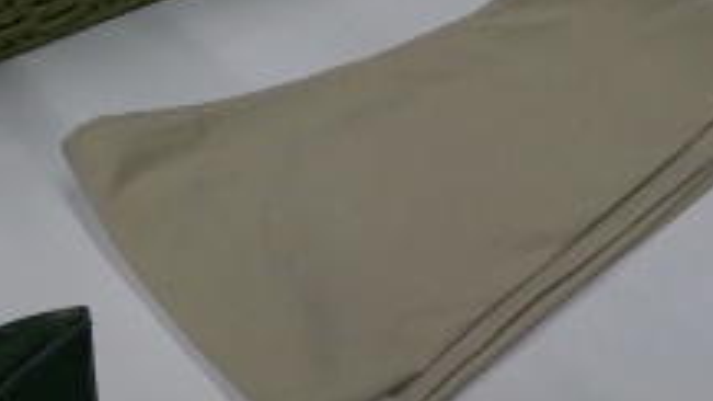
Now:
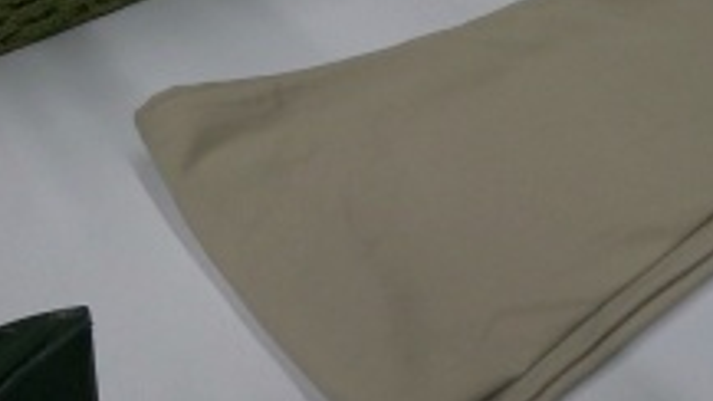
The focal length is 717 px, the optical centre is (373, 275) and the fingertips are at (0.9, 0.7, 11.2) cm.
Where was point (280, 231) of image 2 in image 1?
[202, 248]
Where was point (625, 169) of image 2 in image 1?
[519, 184]
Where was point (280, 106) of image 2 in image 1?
[203, 133]
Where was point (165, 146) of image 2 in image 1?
[92, 172]
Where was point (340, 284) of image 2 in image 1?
[258, 294]
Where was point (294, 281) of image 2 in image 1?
[215, 293]
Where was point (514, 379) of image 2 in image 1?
[418, 374]
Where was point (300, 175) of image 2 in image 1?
[221, 197]
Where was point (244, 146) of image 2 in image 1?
[168, 171]
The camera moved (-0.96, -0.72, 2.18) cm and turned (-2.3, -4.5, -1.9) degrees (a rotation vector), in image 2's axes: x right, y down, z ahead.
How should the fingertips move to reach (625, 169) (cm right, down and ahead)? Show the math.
In image 1: (519, 184)
Lens distortion: small
Corrected for the turn = (519, 184) rotated by (2.3, 4.5, 1.9) degrees = (583, 158)
Disparity in x = 583 - 625 = -42 px
Pixels from centre = 583 - 373 = 210 px
Depth = (focal length × move right - pixels from centre × move ahead) / disparity = (717 × (-0.96) - 210 × 2.18) / (-42) = (-688.32 - 457.8) / (-42) = -1146.12 / (-42) = 27.3 cm
Right of the camera = (x - centre x) × depth / focal length = (625 - 373) × 27.3 / 717 = 9.6 cm
Down from the camera = (y - centre y) × depth / focal length = (169 - 275) × 27.3 / 717 = -4.0 cm
From the fingertips = (right, down, depth) - fingertips = (9.6, -4.0, 27.3) - (0.9, 0.7, 11.2) = (8.7, -4.7, 16.1) cm
Between the fingers? no
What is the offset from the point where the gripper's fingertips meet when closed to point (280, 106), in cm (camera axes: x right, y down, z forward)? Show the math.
In image 1: (203, 133)
Lens distortion: small
Corrected for the turn = (203, 133) rotated by (2.3, 4.5, 1.9) degrees = (265, 101)
Disparity in x = 265 - 280 = -15 px
Pixels from centre = 265 - 373 = -108 px
Depth = (focal length × move right - pixels from centre × move ahead) / disparity = (717 × (-0.96) - (-108) × 2.18) / (-15) = (-688.32 - (-235.44)) / (-15) = -452.88 / (-15) = 30.2 cm
Right of the camera = (x - centre x) × depth / focal length = (280 - 373) × 30.2 / 717 = -3.9 cm
Down from the camera = (y - centre y) × depth / focal length = (106 - 275) × 30.2 / 717 = -7.1 cm
From the fingertips = (right, down, depth) - fingertips = (-3.9, -7.1, 30.2) - (0.9, 0.7, 11.2) = (-4.8, -7.8, 19.0) cm
Between the fingers? no
